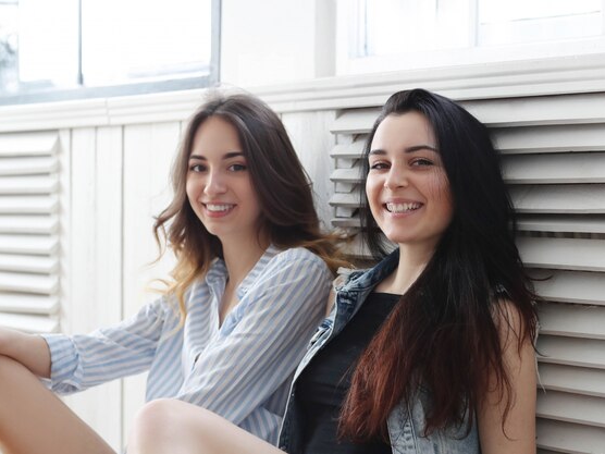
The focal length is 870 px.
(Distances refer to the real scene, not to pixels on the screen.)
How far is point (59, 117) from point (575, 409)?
1495mm

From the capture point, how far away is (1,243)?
2.36m

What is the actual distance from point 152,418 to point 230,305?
1.54 ft

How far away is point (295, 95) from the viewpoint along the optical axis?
1.83 meters

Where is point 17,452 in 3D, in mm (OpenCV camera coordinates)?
(-536, 425, 1633)

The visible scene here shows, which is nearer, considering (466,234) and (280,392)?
(466,234)

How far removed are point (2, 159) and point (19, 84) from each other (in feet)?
1.18

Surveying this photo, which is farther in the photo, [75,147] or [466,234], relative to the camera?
[75,147]

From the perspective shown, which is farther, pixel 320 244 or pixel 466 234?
pixel 320 244

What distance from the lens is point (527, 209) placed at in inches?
57.1

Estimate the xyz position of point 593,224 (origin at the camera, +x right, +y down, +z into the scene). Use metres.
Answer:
(0.46, 0.00, 1.39)

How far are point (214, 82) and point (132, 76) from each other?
355 millimetres

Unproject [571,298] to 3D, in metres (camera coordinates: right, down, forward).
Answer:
(0.43, 0.11, 1.40)

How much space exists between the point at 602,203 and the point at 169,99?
3.48 ft

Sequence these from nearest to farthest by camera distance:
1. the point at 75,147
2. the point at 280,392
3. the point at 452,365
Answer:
1. the point at 452,365
2. the point at 280,392
3. the point at 75,147

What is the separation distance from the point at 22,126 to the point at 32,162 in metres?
0.10

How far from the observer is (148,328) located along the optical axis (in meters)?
1.90

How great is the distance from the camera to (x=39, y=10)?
8.55 feet

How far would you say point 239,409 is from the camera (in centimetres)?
159

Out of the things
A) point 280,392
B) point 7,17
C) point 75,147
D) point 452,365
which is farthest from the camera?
point 7,17

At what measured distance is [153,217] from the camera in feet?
6.28

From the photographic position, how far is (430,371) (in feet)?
4.31

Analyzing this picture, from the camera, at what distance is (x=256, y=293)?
162 cm
